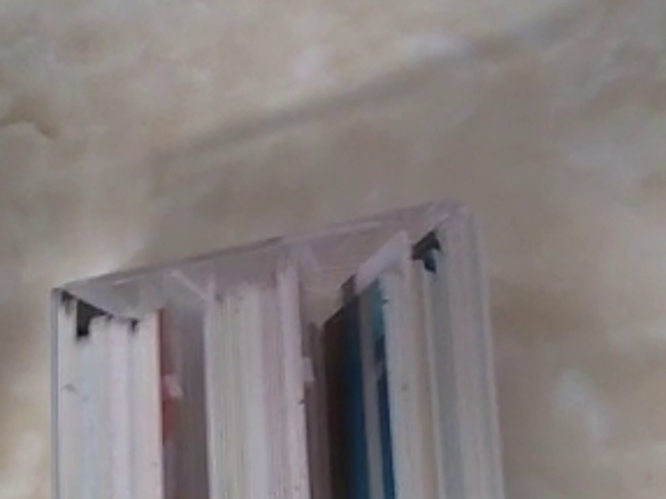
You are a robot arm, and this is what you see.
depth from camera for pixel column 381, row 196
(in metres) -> 0.228 m
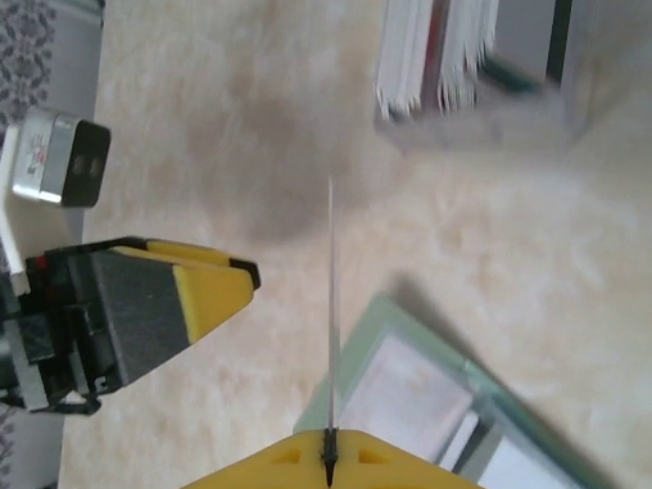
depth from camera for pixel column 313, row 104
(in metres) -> 0.350 m
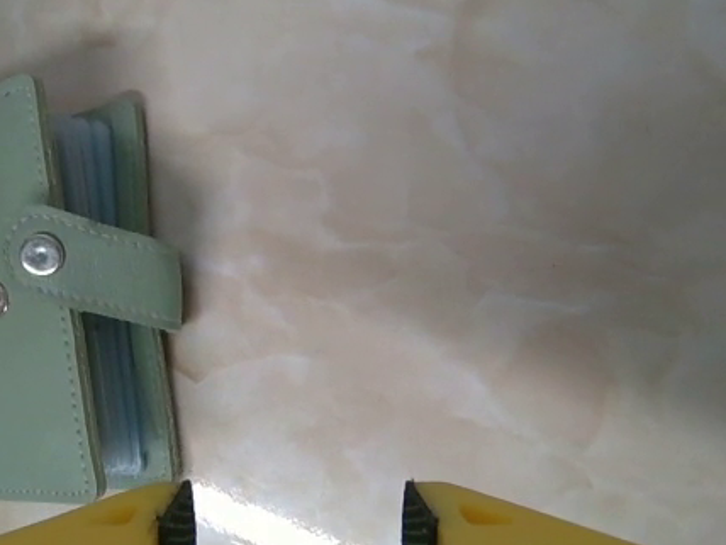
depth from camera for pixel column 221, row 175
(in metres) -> 0.166 m
